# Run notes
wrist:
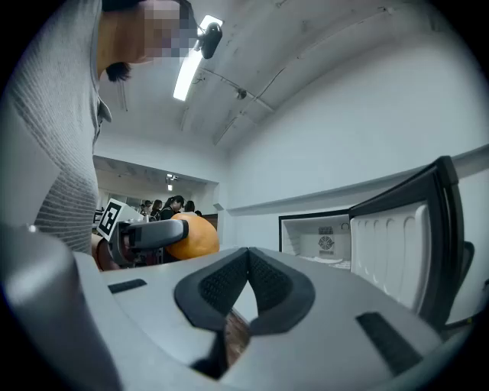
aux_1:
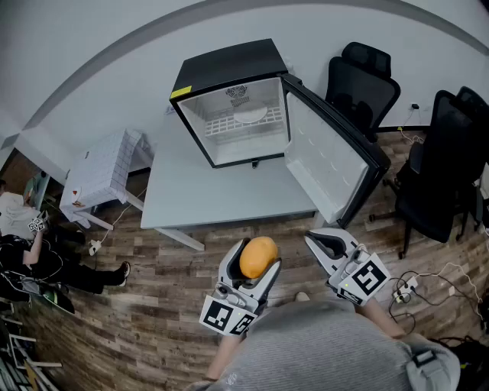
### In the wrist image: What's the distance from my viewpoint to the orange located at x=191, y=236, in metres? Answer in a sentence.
It's about 0.13 meters away.

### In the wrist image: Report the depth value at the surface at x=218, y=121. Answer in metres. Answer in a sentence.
The surface at x=218, y=121 sits about 2.42 meters away.

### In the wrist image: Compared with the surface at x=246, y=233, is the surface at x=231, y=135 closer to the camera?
Nope.

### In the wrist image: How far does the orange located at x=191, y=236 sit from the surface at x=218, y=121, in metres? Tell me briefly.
Best guess: 2.94 meters.

